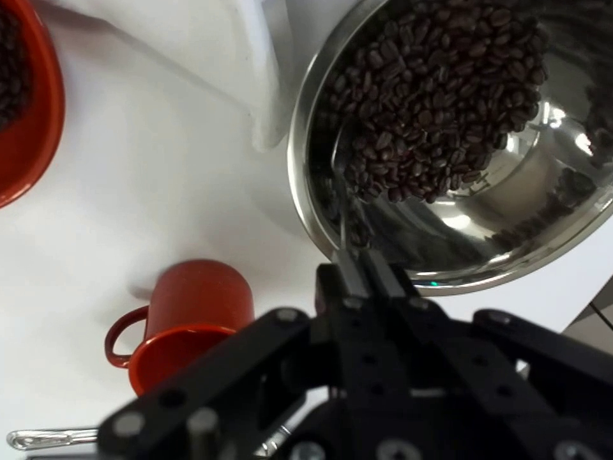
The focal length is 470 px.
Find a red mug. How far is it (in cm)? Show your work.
Pixel: (200, 297)
Edges: (110, 362), (240, 274)
Span in the image = √((240 − 110)² + (362 − 274)²) = 157 px
True span ≈ 11.1 cm
Distance = focal length × true span / span in the image = 470 × 11.1 / 157 = 33.2 cm
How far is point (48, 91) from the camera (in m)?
0.243
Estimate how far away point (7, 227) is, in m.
0.334
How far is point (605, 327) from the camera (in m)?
1.282
